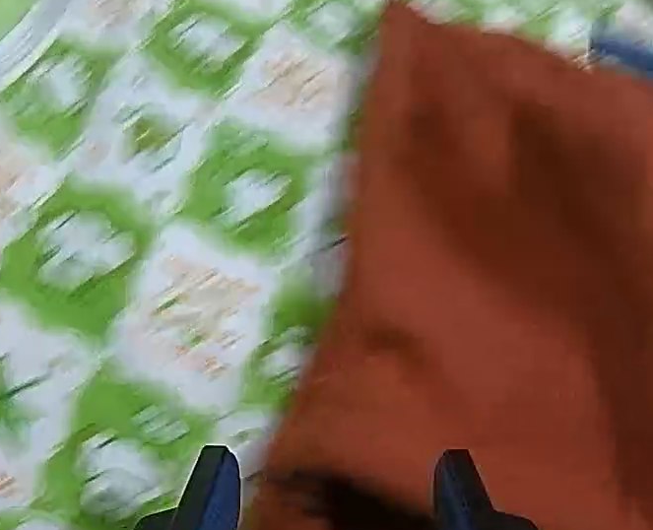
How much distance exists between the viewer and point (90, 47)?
0.744 feet

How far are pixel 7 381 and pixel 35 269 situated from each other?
0.128 feet

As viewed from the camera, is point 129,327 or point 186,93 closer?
point 129,327

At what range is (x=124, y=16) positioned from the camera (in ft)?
0.78

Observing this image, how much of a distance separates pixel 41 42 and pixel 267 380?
0.16 metres

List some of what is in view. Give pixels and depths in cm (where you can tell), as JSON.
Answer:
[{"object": "orange garment", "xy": [555, 316]}, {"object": "quilt", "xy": [73, 237], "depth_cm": 19.6}]

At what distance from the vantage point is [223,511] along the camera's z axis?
0.10 metres

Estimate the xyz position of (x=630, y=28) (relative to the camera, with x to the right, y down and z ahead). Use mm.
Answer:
(205, -165, 355)

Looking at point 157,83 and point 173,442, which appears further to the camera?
point 157,83

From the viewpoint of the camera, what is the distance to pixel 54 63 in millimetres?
217

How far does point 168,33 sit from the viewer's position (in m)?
0.24

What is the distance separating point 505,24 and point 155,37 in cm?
19.2

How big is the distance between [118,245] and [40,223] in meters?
0.03

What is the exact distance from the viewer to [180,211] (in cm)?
21.6

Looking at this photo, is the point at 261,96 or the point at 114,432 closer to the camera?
the point at 114,432

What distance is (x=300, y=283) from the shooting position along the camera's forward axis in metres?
0.22

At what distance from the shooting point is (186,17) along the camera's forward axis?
250 millimetres

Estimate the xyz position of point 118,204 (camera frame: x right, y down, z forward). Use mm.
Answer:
(-74, -22, 207)
